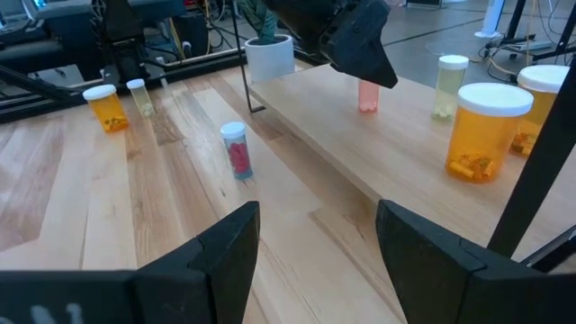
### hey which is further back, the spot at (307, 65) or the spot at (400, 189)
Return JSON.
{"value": "spot at (307, 65)"}

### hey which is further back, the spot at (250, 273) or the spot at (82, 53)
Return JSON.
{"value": "spot at (82, 53)"}

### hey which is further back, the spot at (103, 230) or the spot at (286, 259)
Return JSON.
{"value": "spot at (103, 230)"}

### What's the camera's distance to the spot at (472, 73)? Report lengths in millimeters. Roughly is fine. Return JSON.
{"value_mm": 2637}

